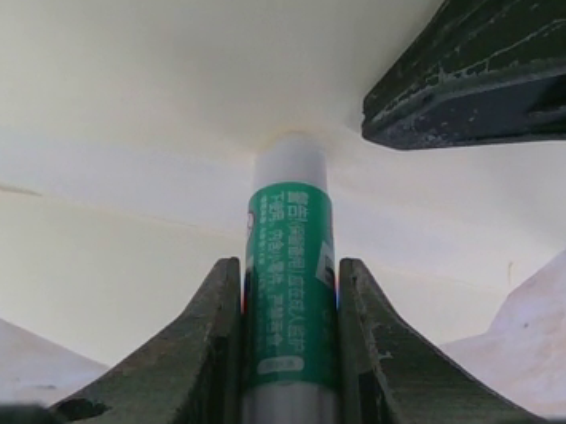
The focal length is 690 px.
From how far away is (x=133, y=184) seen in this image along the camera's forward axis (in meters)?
0.175

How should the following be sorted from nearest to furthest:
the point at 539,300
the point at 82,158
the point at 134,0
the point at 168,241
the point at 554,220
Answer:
the point at 134,0
the point at 82,158
the point at 168,241
the point at 554,220
the point at 539,300

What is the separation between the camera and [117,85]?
150 mm

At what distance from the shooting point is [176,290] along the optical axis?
0.701 feet

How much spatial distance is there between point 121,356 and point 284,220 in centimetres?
11.8

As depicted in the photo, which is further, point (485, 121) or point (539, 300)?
point (539, 300)

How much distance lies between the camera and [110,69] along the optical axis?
14.7 centimetres

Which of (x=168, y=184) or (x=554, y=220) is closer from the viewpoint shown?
(x=168, y=184)

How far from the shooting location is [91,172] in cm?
17.0

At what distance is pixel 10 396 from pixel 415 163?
166 millimetres

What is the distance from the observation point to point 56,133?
158mm

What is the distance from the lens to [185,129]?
0.164 m

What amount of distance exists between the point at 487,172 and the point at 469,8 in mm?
73

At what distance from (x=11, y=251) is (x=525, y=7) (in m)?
0.143

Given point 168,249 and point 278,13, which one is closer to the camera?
point 278,13

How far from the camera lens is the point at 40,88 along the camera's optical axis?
0.148 meters

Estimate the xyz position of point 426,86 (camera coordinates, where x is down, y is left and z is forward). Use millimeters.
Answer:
(-25, -29, 136)

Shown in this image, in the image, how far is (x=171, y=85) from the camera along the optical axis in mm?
152

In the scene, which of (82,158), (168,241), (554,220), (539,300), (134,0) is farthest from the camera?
(539,300)

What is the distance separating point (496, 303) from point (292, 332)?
0.148 metres

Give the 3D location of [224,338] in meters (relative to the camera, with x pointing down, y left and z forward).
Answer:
(0.018, 0.008, 0.102)

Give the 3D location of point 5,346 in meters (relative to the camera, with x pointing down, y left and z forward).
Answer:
(0.042, 0.088, 0.224)

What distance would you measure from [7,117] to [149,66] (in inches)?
1.33
